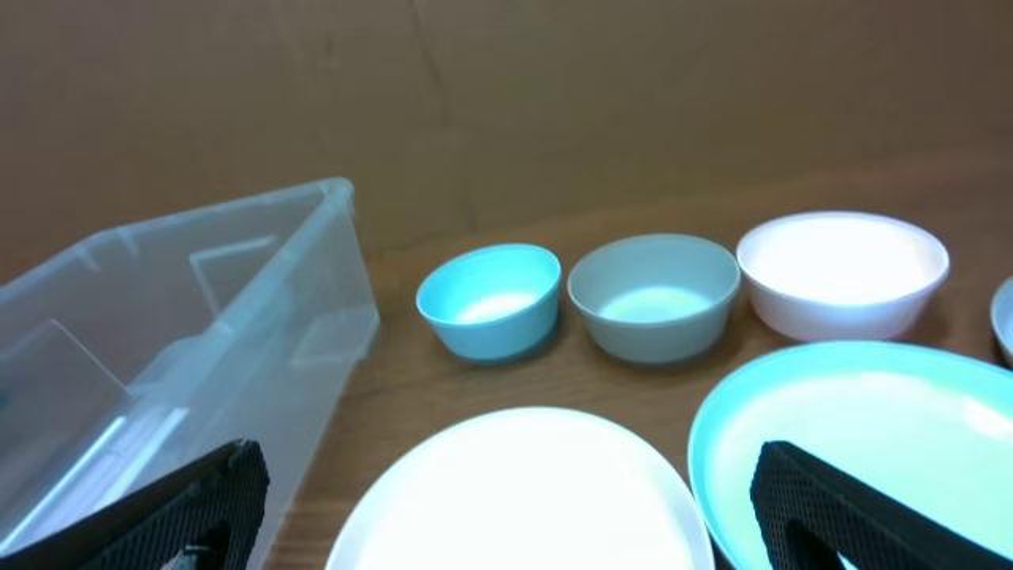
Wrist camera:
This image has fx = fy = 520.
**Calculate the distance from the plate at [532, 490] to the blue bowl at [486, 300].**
A string stretched from the plate at [532, 490] to the blue bowl at [486, 300] would measure 210 mm.

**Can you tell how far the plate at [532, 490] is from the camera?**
The camera sees the plate at [532, 490] at a depth of 287 mm.

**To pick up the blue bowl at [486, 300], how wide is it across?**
The width of the blue bowl at [486, 300] is 115 mm.

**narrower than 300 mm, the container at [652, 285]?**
Yes

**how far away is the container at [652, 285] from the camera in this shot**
Seen from the camera, the container at [652, 285] lies at a depth of 426 mm.

